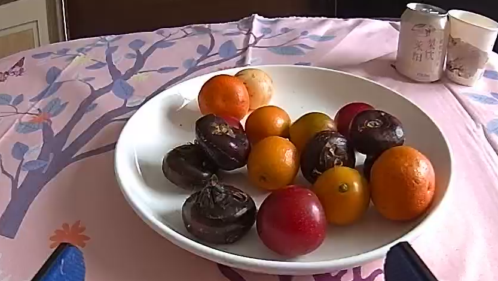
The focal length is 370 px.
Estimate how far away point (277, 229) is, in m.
0.194
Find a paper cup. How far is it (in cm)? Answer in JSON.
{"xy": [472, 35], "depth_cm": 36.0}
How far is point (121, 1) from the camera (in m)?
1.072
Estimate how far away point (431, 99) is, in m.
0.378
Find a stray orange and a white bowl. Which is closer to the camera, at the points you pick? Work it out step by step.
Stray orange: at (343, 192), depth ≈ 20.7 cm
White bowl: at (164, 124), depth ≈ 32.4 cm
Compare the depths: 20.7 < 32.4
Answer: stray orange
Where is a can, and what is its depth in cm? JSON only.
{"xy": [422, 32], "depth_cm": 38.0}
